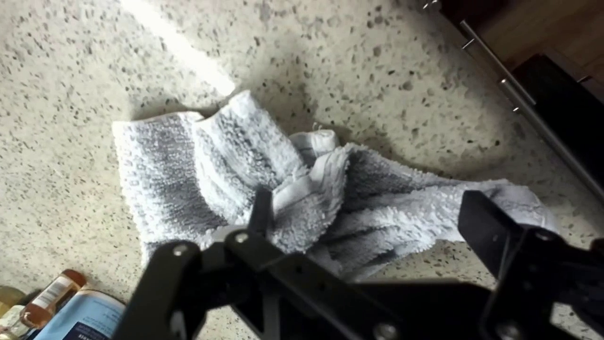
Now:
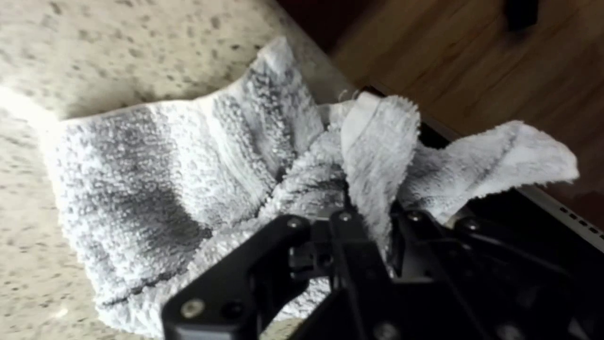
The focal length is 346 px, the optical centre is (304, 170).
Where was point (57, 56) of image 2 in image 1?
[250, 74]
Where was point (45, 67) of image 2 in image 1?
[241, 81]
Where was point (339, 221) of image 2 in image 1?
on the gripper
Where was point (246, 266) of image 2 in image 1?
on the gripper
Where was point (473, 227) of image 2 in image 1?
on the gripper
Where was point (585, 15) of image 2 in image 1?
out of view
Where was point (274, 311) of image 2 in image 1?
on the gripper
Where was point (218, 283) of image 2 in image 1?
on the gripper
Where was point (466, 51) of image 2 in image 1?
out of view
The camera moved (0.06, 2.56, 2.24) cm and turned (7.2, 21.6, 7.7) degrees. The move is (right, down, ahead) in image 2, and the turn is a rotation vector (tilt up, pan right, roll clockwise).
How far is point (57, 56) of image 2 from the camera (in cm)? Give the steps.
Same point in image 1: (250, 74)
Lens distortion: small
Corrected for the turn = (250, 74) rotated by (-7.2, -21.6, -7.7) degrees = (93, 128)
Shift in y = 128 - 56 = 72 px
Pixels from centre = 128 - 170 = -42 px
Depth = (focal length · move down - pixels from centre · move ahead) / shift = (346 · 2.56 - (-42) · 2.24) / 72 = (885.76 - (-94.08)) / 72 = 979.84 / 72 = 13.6 cm
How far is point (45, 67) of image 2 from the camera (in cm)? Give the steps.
Same point in image 1: (241, 81)
Lens distortion: small
Corrected for the turn = (241, 81) rotated by (-7.2, -21.6, -7.7) degrees = (82, 136)
Shift in y = 136 - 67 = 69 px
Pixels from centre = 136 - 170 = -34 px
Depth = (focal length · move down - pixels from centre · move ahead) / shift = (346 · 2.56 - (-34) · 2.24) / 69 = (885.76 - (-76.16)) / 69 = 961.92 / 69 = 13.9 cm
